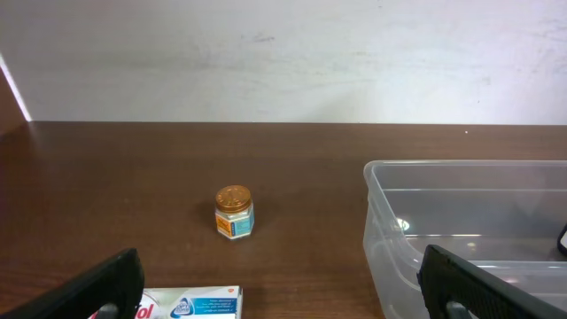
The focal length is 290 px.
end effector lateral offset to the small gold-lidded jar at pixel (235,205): 5.5 cm to the left
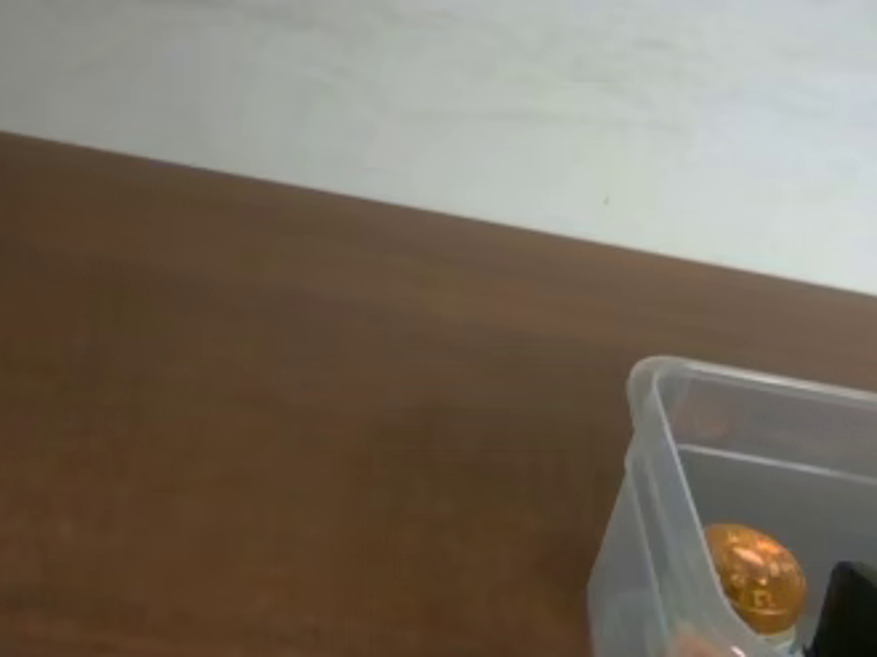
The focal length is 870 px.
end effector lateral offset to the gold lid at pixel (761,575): 11.8 cm to the right
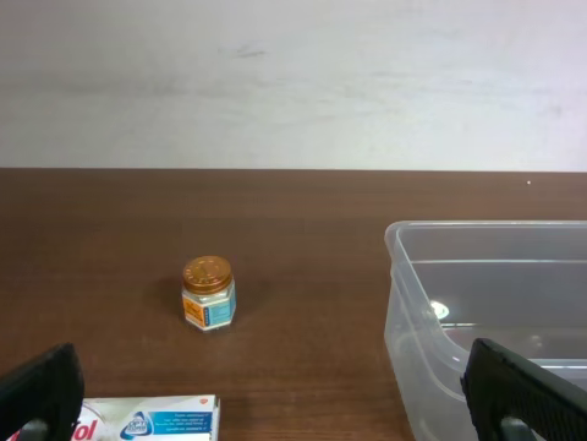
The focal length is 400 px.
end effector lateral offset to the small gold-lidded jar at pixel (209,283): 5.5 cm to the left
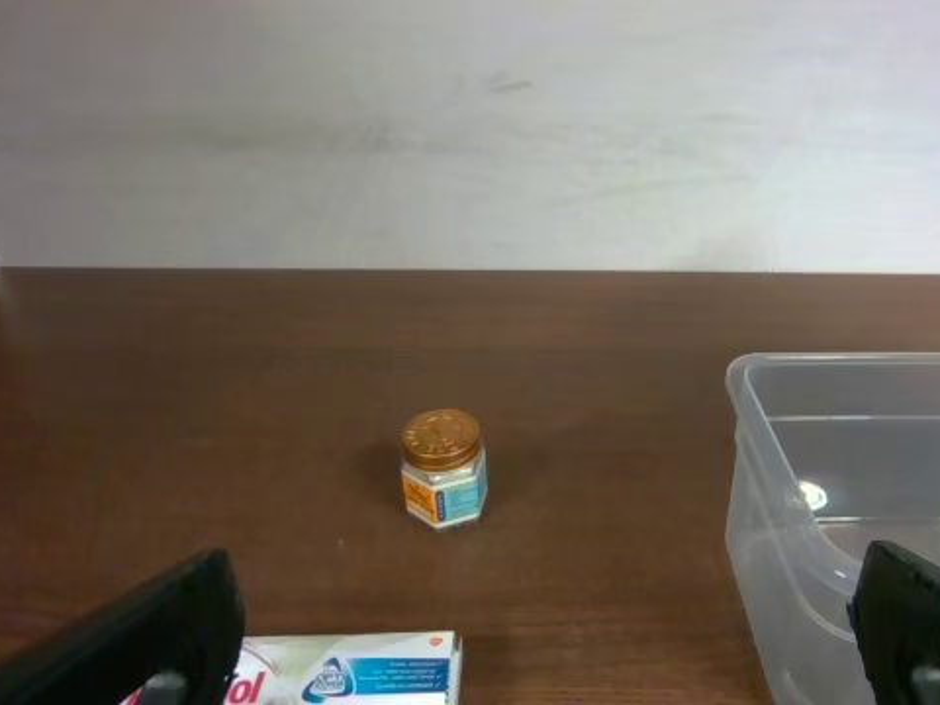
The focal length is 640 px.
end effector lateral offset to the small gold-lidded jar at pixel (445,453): 5.5 cm to the left
